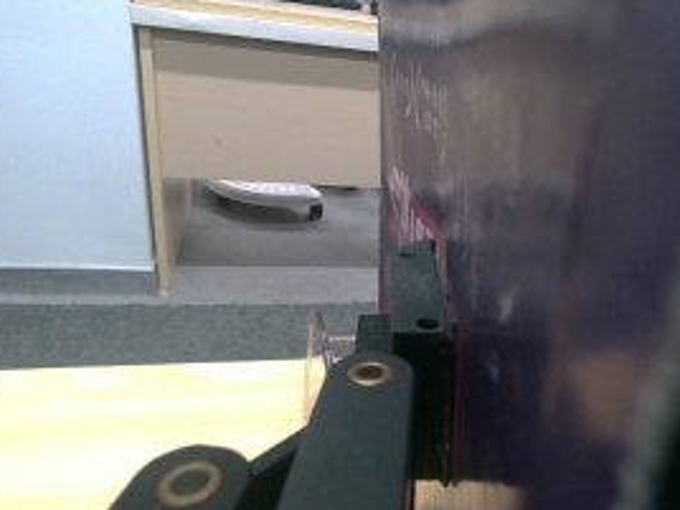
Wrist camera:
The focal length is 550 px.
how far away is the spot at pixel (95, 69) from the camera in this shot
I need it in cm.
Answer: 125.3 centimetres.
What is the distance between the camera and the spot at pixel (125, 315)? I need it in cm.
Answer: The depth is 143.5 centimetres.
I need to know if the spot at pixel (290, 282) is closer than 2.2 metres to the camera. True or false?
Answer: True.
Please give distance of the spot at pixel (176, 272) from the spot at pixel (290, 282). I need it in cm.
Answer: 32.1 centimetres
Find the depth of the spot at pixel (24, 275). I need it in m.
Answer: Roughly 1.470 metres.
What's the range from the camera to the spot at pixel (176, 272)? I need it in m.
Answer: The spot at pixel (176, 272) sits about 1.613 metres away.
